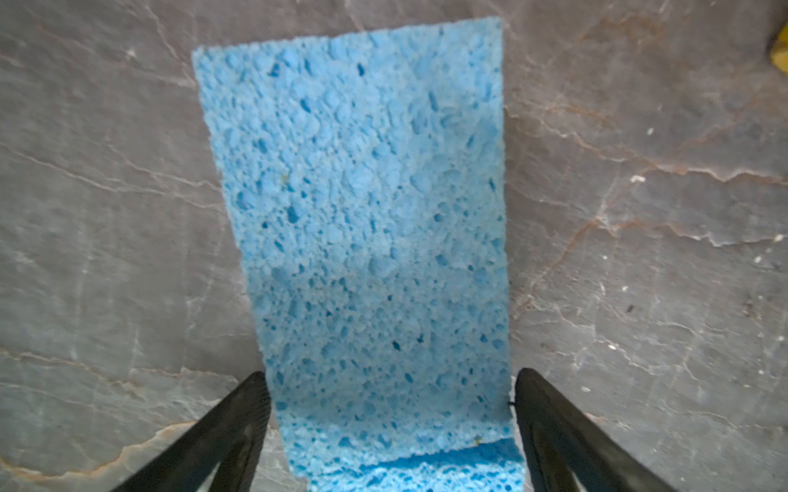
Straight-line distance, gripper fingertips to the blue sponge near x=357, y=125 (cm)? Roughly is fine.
8

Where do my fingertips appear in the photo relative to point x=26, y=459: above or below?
above

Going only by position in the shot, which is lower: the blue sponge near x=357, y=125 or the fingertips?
the fingertips

